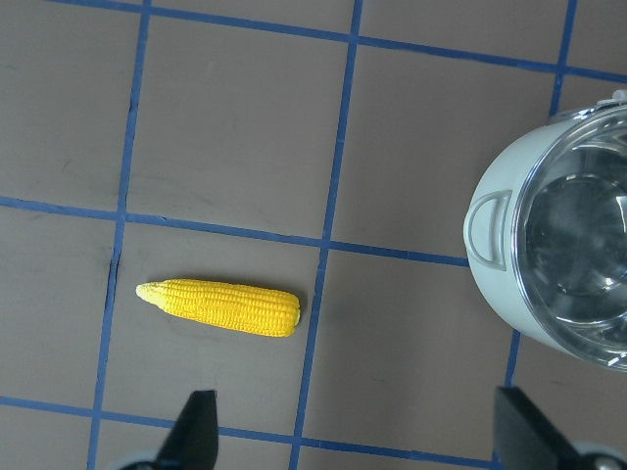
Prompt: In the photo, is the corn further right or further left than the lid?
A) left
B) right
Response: A

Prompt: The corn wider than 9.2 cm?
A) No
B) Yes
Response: A

